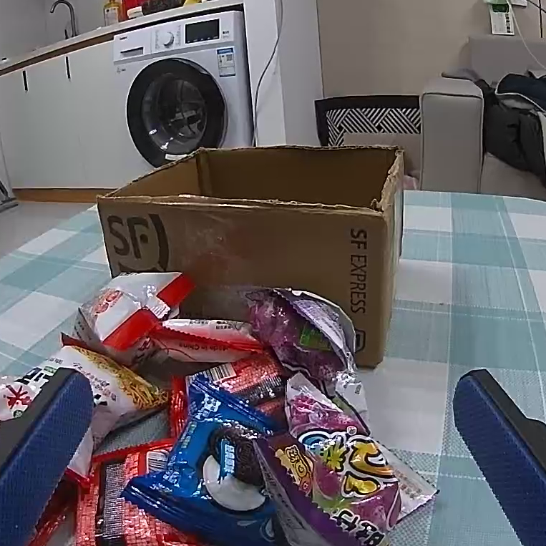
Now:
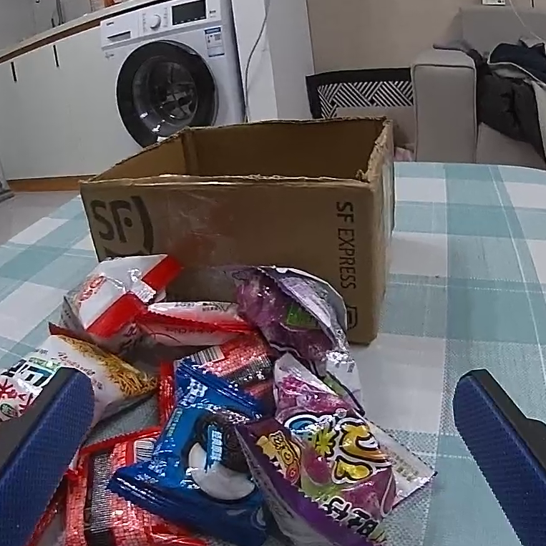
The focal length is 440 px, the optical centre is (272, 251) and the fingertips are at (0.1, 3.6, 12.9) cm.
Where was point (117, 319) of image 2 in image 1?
[132, 333]
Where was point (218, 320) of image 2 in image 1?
[231, 339]
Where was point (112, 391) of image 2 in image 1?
[125, 403]
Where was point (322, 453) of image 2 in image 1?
[333, 468]
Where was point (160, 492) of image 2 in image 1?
[174, 502]
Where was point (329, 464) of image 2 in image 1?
[339, 478]
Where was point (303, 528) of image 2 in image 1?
[313, 539]
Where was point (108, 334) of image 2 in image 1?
[123, 347]
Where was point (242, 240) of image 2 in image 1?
[257, 261]
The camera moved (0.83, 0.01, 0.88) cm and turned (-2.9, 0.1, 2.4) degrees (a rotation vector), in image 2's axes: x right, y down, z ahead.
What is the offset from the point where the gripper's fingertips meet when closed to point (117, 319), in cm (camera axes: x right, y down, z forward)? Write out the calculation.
Match in image 1: (132, 333)
Lens distortion: too large to triangulate
Estimated depth ≈ 24.3 cm
Right of the camera ≈ -9.1 cm
Down from the camera ≈ 4.0 cm
From the fingertips = (right, down, depth) - fingertips = (-9.1, 4.0, 24.3) - (0.1, 3.6, 12.9) = (-9.2, 0.4, 11.4) cm
Between the fingers? no
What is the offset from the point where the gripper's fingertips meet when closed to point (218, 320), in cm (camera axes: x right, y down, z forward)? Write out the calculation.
Match in image 1: (231, 339)
Lens distortion: small
Corrected for the turn = (231, 339) rotated by (2.9, -0.1, -2.4) degrees = (234, 318)
Parallax in x = 234 - 218 = 16 px
Pixels from centre = 234 - 272 = -38 px
Depth = (focal length · move right - pixels from centre · move ahead) / parallax = (440 · 0.83 - (-38) · 0.88) / 16 = (365.2 - (-33.44)) / 16 = 398.64 / 16 = 24.9 cm
Right of the camera = (x - centre x) · depth / focal length = (218 - 272) · 24.9 / 440 = -3.1 cm
Down from the camera = (y - centre y) · depth / focal length = (320 - 251) · 24.9 / 440 = 3.9 cm
From the fingertips = (right, down, depth) - fingertips = (-3.1, 3.9, 24.9) - (0.1, 3.6, 12.9) = (-3.2, 0.3, 12.0) cm
Between the fingers? no
